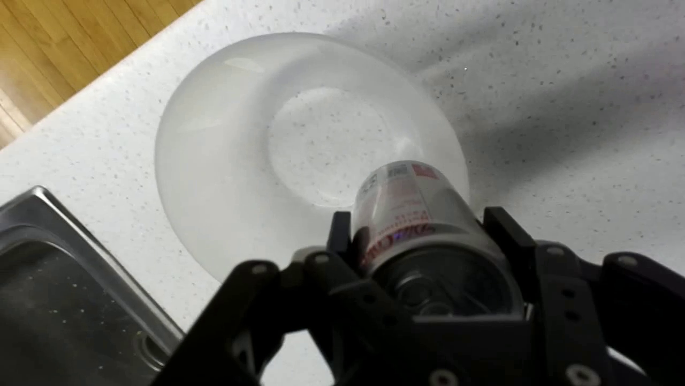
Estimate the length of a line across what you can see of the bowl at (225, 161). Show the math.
Physical size ≈ 19.5 cm
Edge pixels: (157, 190), (427, 93)
Apparent size = sqrt((427 - 157)^2 + (190 - 93)^2) = 287 px
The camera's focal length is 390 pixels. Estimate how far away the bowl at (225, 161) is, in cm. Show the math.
Depth = focal length * physical size / apparent size = 390 * 19.5 / 287 = 26.5 cm
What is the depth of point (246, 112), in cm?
28.7
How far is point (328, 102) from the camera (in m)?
0.301
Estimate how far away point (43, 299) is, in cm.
63.4
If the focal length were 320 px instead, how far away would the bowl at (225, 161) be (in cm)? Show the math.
Depth = focal length * physical size / apparent size = 320 * 19.5 / 287 = 21.7 cm
